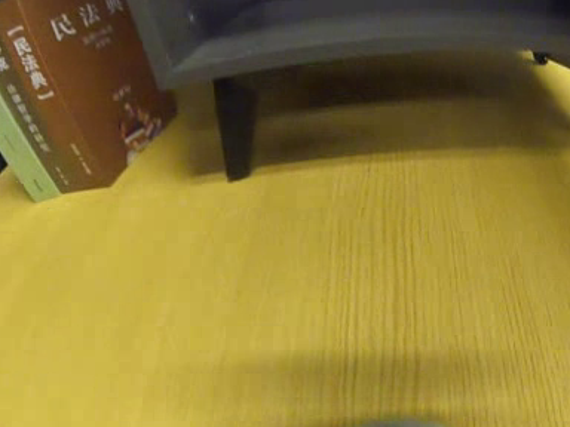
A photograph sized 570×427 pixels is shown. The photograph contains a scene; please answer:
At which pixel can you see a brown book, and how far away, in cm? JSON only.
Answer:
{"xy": [98, 77], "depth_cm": 48.7}

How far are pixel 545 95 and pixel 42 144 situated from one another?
0.55 m

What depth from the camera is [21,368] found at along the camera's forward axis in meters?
0.33

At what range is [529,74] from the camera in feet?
1.75

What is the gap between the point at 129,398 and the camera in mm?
278

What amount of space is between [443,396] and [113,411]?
0.667 feet

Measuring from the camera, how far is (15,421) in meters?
0.29

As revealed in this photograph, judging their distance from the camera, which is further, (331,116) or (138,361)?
(331,116)

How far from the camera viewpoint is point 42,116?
1.510 feet

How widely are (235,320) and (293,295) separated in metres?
0.04

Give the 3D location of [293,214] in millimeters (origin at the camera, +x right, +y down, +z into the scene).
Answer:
(6, 0, 386)

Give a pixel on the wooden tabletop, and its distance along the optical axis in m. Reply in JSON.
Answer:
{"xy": [380, 285], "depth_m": 0.303}

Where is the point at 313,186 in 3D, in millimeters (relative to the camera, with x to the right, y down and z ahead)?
(23, -27, 412)

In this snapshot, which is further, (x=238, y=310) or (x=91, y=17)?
(x=91, y=17)

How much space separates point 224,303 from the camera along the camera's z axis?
0.32m

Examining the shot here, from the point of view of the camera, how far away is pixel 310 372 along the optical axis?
0.857 ft

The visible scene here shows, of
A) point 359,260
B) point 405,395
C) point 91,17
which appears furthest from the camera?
point 91,17

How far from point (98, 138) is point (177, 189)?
0.416 feet

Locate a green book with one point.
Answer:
[2, 114]

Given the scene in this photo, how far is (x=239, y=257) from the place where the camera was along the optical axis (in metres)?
0.36
